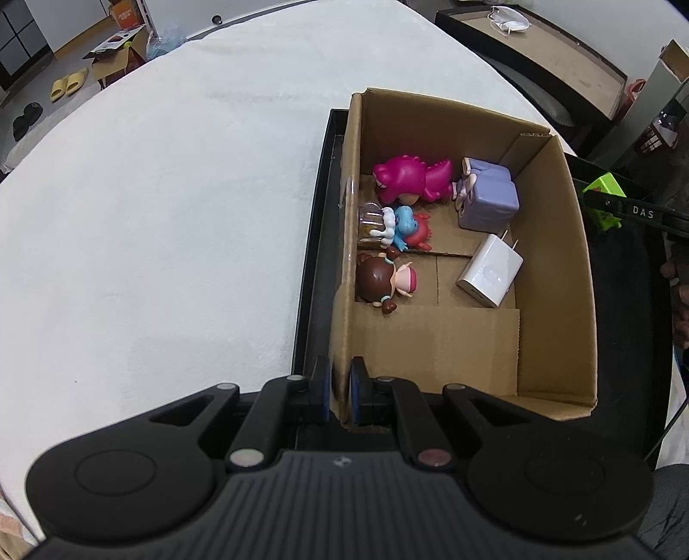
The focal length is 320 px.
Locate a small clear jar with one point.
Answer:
[372, 222]

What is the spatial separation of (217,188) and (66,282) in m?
0.195

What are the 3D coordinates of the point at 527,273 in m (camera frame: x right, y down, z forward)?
(0.142, -0.010, 0.214)

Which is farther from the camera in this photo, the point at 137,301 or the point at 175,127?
the point at 175,127

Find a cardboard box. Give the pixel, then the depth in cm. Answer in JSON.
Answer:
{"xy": [554, 267], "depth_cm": 18.3}

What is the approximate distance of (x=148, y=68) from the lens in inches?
13.22

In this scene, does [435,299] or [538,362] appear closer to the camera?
[538,362]

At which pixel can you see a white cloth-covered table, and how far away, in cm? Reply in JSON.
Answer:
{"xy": [172, 215], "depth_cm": 26.2}

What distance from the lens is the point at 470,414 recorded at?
0.246 feet

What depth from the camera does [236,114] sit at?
0.977 ft

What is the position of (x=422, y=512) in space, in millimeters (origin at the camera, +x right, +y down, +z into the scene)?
(14, 38, 43)

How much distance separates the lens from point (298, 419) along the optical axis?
0.310 ft

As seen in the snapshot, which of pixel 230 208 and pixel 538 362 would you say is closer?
pixel 538 362

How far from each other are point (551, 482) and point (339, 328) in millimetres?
113

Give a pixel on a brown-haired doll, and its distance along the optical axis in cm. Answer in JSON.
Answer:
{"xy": [383, 278], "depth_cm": 21.0}

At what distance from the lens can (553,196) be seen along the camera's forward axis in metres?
0.183

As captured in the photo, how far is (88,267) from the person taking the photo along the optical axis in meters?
0.247

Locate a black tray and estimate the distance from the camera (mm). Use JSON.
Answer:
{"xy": [314, 241], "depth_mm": 237}

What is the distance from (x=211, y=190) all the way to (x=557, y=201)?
0.932ft

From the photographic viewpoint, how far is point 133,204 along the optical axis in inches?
10.47

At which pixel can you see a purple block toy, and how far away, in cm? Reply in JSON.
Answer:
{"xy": [486, 197], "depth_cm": 20.9}

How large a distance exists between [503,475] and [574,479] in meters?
0.016

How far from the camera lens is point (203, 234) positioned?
25.5 cm
